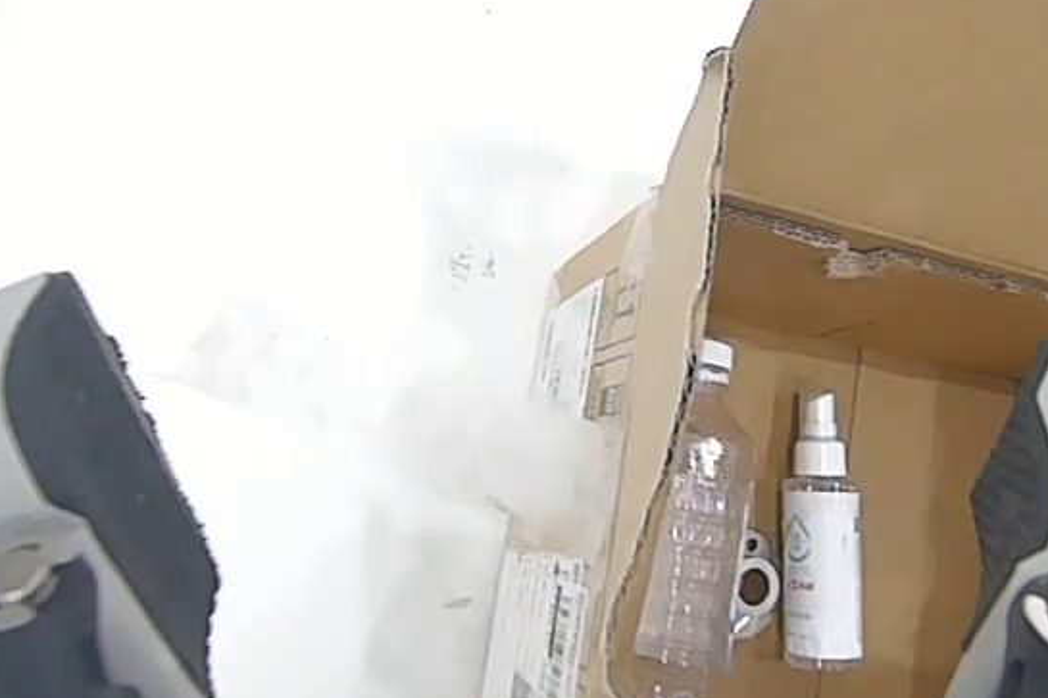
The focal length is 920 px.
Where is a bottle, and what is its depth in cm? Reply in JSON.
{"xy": [823, 508], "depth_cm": 46.4}
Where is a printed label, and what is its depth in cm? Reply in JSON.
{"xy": [541, 600], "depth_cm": 36.9}
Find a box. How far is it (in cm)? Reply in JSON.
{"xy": [960, 143], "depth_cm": 33.2}
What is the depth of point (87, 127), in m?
0.427
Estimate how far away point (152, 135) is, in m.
0.436
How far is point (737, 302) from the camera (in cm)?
45.2
